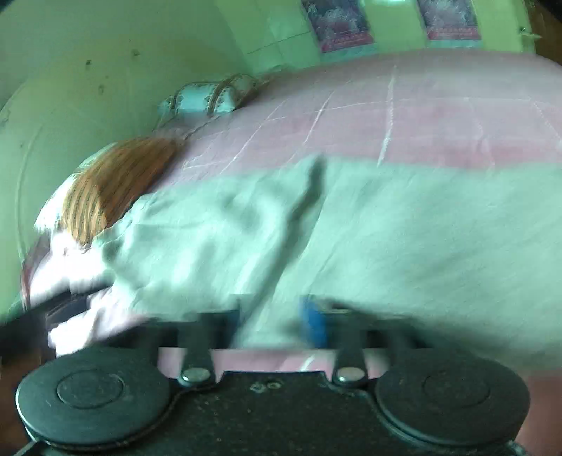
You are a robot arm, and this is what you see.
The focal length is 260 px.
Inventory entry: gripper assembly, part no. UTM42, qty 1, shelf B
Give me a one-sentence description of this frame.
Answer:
A blurry wrist-camera view over a black gripper shows a pale green piece of fabric spread on a bed, with pillows near the wall and posters in the background.
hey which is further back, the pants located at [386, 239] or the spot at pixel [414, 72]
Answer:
The spot at pixel [414, 72].
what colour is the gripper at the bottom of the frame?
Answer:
Black
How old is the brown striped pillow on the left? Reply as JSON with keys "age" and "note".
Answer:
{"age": null, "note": "can't tell the pillow's age from a photo"}
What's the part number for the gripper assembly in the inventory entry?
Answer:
The gripper assembly's part number is UTM42.
